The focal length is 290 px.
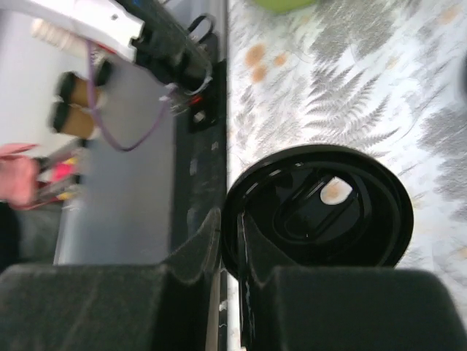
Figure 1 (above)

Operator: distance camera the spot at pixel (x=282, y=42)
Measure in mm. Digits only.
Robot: 438
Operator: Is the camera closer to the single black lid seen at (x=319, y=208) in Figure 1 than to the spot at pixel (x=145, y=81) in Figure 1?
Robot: yep
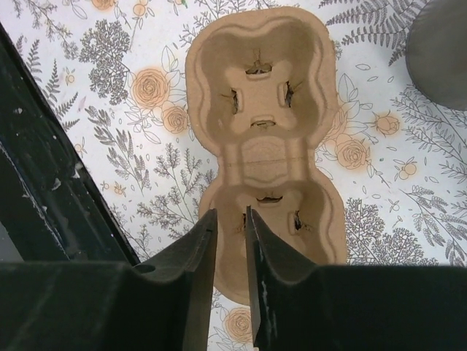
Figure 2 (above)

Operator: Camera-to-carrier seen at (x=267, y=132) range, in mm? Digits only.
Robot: 210
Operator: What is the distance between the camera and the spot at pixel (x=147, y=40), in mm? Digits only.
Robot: 284
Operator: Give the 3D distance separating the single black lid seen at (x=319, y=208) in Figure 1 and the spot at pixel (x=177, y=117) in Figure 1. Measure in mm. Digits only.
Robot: 463
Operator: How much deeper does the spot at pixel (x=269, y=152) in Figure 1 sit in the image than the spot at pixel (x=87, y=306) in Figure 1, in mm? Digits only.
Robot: 372
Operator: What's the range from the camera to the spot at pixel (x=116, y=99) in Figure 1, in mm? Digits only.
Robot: 756
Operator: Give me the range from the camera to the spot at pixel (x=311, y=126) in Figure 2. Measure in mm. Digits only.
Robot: 210
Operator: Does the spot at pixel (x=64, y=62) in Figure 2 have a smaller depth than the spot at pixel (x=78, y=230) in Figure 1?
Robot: yep
